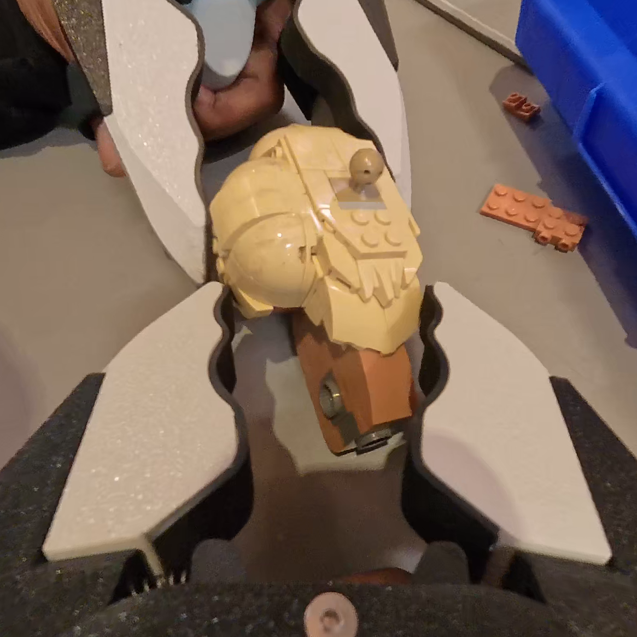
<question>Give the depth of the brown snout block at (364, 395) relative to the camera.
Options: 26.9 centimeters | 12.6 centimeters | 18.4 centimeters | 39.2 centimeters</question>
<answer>12.6 centimeters</answer>
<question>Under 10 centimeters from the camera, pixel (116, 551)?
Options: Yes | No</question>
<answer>Yes</answer>
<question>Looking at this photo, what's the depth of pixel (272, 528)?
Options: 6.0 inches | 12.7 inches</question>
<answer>6.0 inches</answer>
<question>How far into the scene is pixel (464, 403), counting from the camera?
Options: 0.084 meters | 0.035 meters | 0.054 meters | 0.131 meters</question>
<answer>0.084 meters</answer>
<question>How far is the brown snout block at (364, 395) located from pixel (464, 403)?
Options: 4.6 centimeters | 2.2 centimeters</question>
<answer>4.6 centimeters</answer>
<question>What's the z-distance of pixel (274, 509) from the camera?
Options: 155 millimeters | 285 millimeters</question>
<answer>155 millimeters</answer>
